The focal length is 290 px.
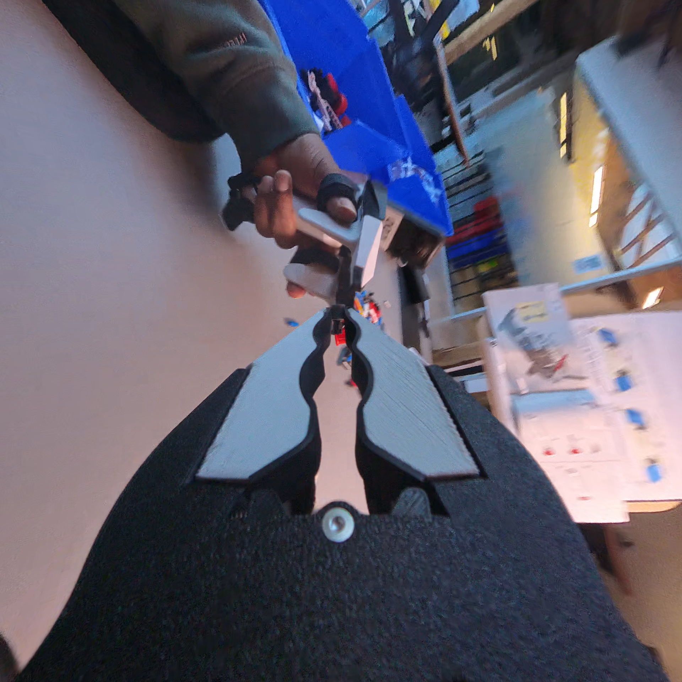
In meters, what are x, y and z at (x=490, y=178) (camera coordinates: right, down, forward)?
(2.583, -2.824, 4.961)

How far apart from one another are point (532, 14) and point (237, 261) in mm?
7956

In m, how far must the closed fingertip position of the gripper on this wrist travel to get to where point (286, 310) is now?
0.182

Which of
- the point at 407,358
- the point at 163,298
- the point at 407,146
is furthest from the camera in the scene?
the point at 407,146

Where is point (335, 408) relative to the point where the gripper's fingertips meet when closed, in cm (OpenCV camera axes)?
(-0.7, 9.9, 20.7)

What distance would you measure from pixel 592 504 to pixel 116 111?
2.332 ft

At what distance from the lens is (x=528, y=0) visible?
12.242 ft

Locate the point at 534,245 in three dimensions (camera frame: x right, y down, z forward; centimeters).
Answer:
(278.1, -137.1, 411.4)

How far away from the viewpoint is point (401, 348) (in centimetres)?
10.6

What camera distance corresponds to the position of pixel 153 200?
225 mm

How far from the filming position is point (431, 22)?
2584 mm

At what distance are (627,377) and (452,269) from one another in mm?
4824

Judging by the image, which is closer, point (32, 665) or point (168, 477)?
point (32, 665)

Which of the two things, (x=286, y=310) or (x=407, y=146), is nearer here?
(x=286, y=310)

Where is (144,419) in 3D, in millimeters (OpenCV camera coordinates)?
(-129, 52, 189)

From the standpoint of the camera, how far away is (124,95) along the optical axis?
8.80 inches

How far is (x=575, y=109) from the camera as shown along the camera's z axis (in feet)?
14.671

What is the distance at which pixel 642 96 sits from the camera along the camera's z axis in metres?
3.652

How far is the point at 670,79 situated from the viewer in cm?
353.0

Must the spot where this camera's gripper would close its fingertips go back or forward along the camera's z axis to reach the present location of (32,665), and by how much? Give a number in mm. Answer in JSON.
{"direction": "back", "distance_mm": 112}

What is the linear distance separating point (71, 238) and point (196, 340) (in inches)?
3.81

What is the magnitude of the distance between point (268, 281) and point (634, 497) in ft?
1.943

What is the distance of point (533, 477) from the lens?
2.50 inches

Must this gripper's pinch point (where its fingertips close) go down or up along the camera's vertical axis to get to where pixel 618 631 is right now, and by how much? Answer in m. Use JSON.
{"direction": "down", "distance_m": 0.059}

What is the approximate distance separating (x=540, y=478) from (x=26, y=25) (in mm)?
359

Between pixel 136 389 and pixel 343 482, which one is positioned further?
pixel 343 482

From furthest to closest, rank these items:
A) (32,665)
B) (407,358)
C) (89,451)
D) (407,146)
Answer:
(407,146)
(89,451)
(407,358)
(32,665)
